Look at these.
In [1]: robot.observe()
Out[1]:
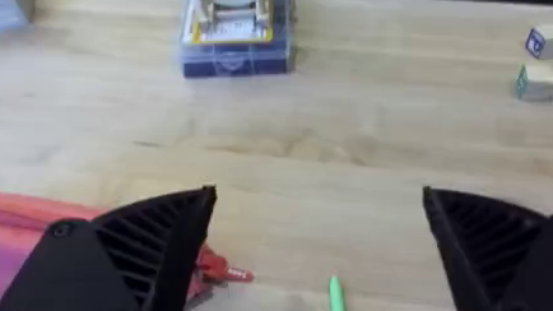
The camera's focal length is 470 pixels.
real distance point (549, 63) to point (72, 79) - 578 mm
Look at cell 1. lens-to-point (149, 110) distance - 539 mm
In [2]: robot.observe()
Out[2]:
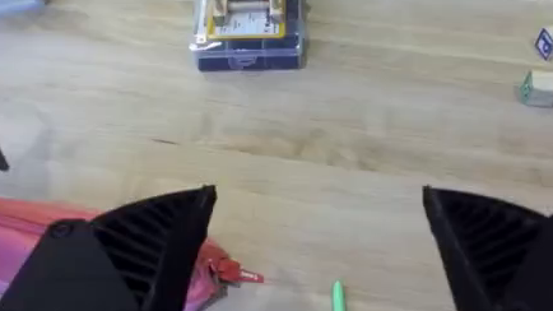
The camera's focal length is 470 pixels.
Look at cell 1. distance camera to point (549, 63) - 539 mm
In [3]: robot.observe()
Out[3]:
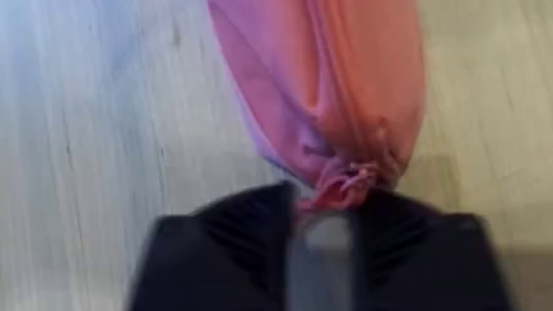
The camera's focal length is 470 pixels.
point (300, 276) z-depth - 221 mm
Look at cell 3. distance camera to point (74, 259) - 233 mm
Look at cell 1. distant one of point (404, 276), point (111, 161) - Point (111, 161)
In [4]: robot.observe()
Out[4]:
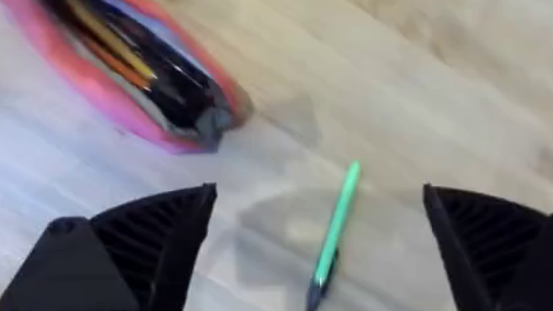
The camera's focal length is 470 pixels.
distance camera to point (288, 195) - 421 mm
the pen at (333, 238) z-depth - 411 mm
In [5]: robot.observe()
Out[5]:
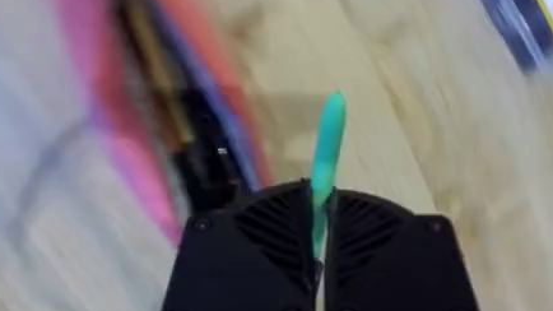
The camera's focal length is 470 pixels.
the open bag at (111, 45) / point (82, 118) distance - 99 mm
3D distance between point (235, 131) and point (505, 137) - 265 mm
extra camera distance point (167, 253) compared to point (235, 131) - 66 mm
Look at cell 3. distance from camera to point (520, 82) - 210 mm
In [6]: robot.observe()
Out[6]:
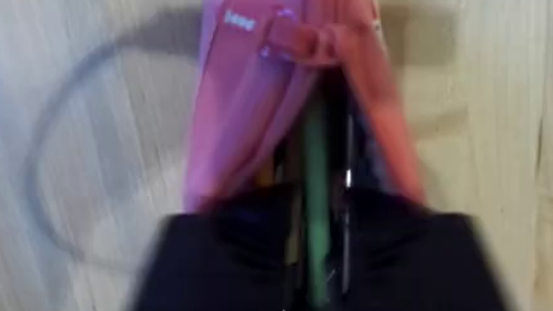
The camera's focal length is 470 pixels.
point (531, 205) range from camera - 278 mm
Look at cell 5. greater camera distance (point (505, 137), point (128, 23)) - Point (505, 137)
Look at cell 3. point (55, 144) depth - 240 mm
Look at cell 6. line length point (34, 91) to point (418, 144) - 208 mm
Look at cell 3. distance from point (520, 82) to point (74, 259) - 228 mm
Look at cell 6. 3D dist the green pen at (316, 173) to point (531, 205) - 164 mm
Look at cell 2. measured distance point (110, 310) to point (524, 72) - 564 mm
